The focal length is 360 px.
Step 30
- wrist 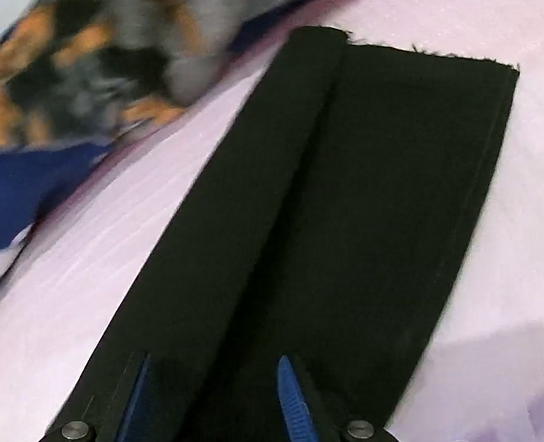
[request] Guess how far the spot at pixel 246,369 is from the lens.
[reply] 13.1 centimetres
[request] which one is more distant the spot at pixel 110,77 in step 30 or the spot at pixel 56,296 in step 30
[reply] the spot at pixel 56,296 in step 30
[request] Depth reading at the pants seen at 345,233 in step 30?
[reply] 14.4 centimetres
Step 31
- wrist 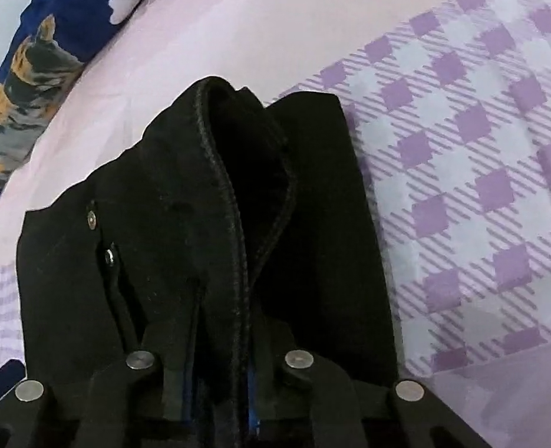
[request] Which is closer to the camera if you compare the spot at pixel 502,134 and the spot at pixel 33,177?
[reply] the spot at pixel 502,134
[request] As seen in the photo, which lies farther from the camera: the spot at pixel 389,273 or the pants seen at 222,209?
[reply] the spot at pixel 389,273
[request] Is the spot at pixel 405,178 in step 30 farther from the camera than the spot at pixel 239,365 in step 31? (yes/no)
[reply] yes
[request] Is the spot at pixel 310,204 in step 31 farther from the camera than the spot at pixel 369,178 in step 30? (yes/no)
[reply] no
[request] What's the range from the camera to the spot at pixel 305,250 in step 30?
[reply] 14.8 centimetres
